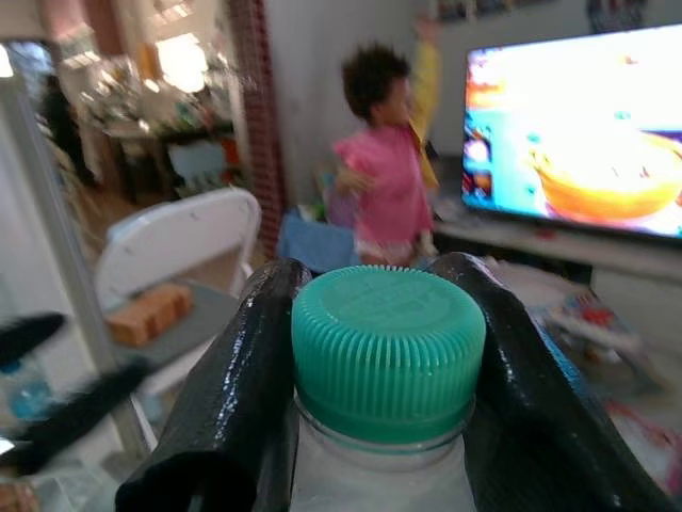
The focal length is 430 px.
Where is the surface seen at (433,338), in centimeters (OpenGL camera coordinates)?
(1.3, -1.2, -6.1)

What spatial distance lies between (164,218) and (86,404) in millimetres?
671

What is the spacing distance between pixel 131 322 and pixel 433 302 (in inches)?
39.13

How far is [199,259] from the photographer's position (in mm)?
949

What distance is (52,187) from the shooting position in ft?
2.324

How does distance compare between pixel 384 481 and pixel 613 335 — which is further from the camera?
pixel 613 335

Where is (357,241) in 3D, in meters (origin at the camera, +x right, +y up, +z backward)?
(0.046, 0.029, -1.263)

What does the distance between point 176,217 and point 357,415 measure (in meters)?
0.857

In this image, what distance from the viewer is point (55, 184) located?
28.17 inches

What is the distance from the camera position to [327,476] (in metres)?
0.069

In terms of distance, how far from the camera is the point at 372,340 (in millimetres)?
61

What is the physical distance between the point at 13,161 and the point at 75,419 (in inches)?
23.72

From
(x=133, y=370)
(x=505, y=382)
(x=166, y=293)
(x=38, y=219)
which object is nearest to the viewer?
(x=505, y=382)

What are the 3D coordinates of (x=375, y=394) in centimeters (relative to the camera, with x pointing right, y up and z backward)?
(0.5, -2.0, -6.0)

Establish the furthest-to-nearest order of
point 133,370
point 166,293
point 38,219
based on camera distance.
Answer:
1. point 166,293
2. point 38,219
3. point 133,370

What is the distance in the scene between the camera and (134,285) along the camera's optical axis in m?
0.859

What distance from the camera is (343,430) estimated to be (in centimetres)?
6.4

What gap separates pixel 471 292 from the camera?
0.255 feet

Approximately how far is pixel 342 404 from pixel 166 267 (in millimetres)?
904

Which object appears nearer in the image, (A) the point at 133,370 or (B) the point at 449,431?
(B) the point at 449,431

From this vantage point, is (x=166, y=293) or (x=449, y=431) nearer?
(x=449, y=431)

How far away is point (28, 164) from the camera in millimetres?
658

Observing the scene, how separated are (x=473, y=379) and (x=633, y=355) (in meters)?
1.333
